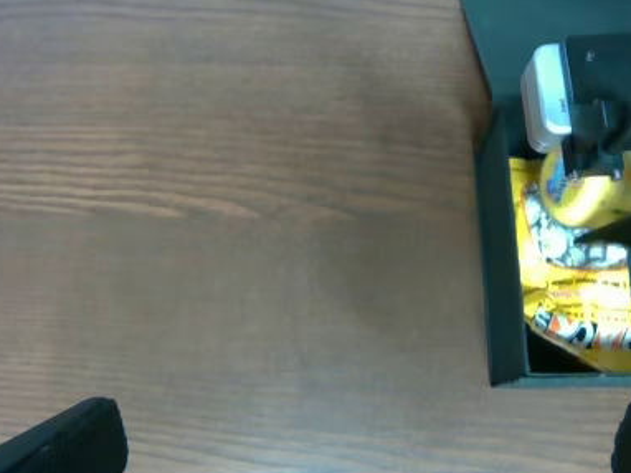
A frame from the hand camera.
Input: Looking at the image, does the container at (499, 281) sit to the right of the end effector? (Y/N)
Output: Y
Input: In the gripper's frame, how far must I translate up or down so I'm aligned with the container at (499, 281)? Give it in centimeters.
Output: down: 10.8 centimeters
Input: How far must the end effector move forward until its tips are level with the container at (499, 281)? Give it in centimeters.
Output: 23.6 centimeters
